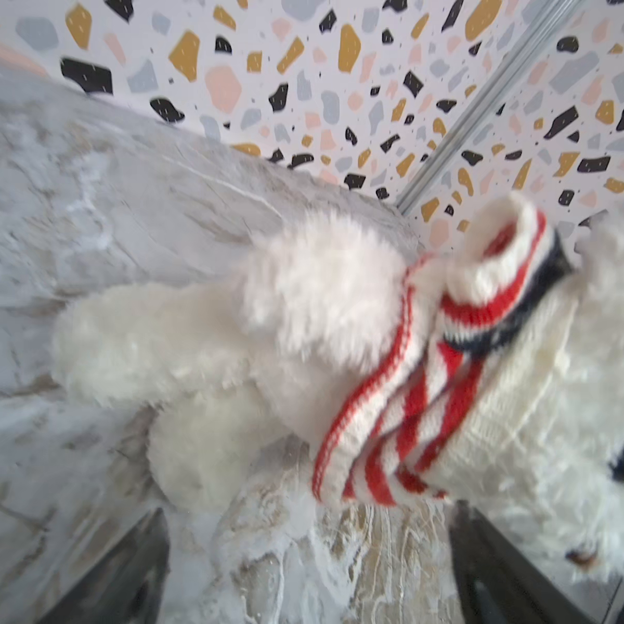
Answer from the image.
fingertip-to-teddy bear distance	9.6 centimeters
